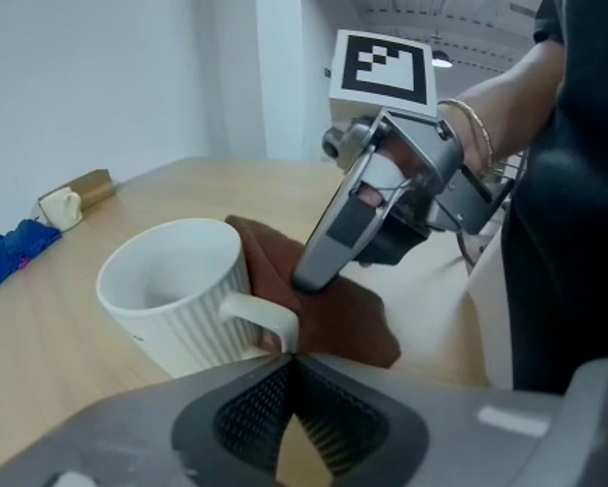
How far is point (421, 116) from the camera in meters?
0.10

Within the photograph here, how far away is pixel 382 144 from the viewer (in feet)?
0.37

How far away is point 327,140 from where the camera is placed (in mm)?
162

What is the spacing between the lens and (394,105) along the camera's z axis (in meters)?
0.10

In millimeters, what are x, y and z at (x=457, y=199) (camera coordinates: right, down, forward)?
(102, -29, 124)

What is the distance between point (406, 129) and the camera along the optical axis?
0.338 feet

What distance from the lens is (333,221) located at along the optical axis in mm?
120

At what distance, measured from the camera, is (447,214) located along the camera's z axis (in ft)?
0.42

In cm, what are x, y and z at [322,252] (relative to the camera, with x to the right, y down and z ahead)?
(1.1, 0.5, 12.3)

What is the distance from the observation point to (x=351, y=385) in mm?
70

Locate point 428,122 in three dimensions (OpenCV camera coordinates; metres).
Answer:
(0.072, -0.068, 0.102)

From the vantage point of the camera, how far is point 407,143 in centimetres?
10.6
